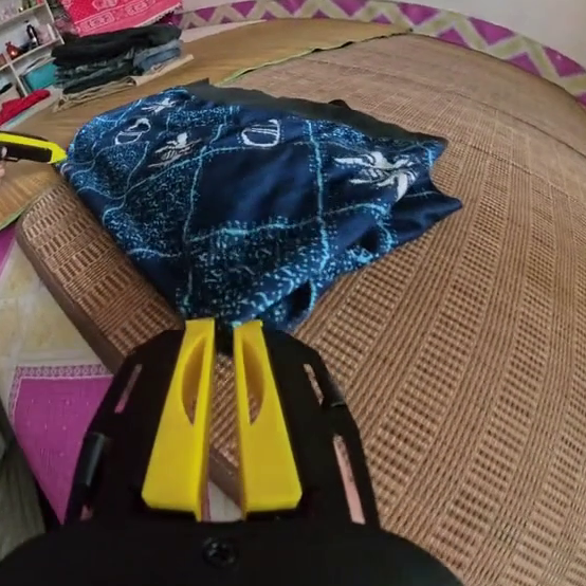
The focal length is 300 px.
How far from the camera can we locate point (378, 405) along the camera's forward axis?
20.8cm

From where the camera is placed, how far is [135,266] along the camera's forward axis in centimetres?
28.6

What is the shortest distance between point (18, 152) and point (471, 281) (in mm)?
781

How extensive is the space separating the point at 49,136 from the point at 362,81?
33.75 inches

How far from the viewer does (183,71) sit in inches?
32.53

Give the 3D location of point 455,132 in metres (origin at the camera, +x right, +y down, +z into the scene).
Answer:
(0.299, -0.285, 0.470)

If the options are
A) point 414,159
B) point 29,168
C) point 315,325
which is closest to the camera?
point 315,325

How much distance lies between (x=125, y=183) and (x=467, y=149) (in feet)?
1.71

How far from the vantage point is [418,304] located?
0.850 feet

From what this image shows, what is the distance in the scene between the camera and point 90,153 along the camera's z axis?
422 millimetres

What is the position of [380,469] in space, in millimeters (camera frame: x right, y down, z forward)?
(64, 116, 181)

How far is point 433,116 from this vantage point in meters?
0.51

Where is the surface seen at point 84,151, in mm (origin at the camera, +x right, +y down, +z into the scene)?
(-363, -272, 431)

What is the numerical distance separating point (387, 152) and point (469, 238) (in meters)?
0.15

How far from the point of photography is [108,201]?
34.6 cm

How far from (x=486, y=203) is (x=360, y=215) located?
204 millimetres

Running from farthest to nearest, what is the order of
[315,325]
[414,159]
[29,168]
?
[29,168] > [414,159] > [315,325]

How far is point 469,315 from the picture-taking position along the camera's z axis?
250 mm

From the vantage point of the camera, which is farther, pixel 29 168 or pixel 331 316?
pixel 29 168

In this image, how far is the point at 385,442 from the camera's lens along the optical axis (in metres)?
0.19

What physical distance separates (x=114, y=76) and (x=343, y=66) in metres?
0.73

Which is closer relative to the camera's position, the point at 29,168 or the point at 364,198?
the point at 364,198

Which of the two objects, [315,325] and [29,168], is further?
[29,168]
